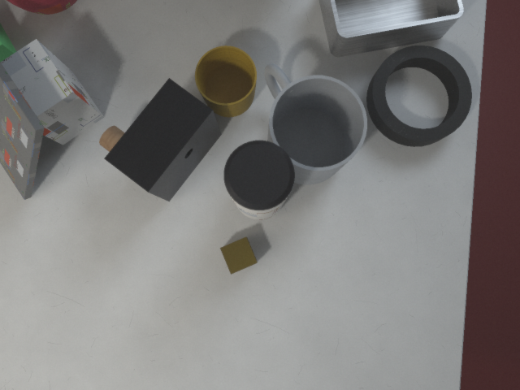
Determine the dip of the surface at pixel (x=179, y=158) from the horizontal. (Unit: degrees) 89
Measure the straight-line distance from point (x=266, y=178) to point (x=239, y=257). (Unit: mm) 125
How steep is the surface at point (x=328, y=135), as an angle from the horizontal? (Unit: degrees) 0
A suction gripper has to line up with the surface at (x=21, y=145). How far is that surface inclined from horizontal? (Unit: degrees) 52
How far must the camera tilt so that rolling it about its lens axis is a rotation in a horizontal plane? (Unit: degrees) 7
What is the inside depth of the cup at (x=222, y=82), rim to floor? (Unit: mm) 45
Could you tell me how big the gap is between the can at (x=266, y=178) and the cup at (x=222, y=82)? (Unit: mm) 60
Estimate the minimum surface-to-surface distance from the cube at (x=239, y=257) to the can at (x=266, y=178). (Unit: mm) 19
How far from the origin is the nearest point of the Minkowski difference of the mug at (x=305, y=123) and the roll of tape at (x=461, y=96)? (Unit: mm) 33
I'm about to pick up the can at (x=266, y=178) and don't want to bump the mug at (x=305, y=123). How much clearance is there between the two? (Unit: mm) 5
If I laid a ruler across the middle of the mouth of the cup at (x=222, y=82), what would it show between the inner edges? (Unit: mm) 57
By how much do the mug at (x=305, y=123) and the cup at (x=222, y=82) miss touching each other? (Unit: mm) 7
